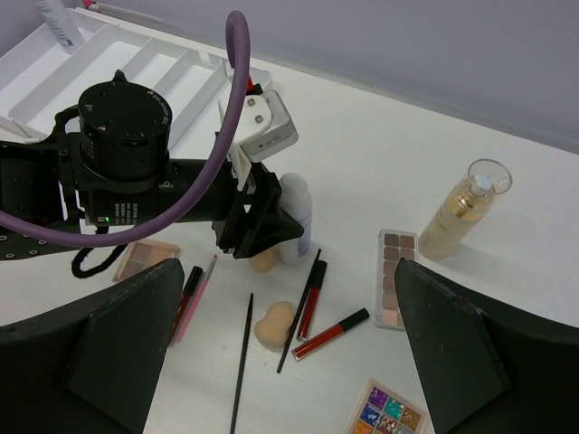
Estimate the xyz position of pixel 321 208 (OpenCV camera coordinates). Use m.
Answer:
(0.050, -0.010, 0.508)

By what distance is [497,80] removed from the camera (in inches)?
21.37

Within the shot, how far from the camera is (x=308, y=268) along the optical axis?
0.465 meters

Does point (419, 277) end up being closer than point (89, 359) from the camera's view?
No

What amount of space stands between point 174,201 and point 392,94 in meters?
0.488

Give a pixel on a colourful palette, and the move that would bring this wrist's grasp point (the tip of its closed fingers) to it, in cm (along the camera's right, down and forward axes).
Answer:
[389,411], offset (11.1, 19.1, 23.2)

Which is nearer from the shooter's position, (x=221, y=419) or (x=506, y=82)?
(x=221, y=419)

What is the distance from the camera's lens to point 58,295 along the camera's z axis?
45.6cm

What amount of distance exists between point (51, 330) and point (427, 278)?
103 millimetres

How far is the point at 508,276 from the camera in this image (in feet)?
1.487

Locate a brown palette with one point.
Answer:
(394,276)

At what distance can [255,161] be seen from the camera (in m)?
0.270

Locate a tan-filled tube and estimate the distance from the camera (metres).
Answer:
[457, 208], 0.368 metres

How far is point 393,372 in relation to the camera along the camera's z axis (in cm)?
40.3

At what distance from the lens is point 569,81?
0.498 meters

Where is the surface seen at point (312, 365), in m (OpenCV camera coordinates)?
(0.030, 0.173, 0.409)

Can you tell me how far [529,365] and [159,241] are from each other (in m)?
0.474

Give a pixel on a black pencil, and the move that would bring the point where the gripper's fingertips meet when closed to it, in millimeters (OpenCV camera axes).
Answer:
[242, 362], offset (-51, 148, 261)

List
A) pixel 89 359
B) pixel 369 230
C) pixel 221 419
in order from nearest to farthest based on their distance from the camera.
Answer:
pixel 89 359
pixel 221 419
pixel 369 230

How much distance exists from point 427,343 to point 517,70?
1.839ft

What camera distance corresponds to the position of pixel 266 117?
0.248 m
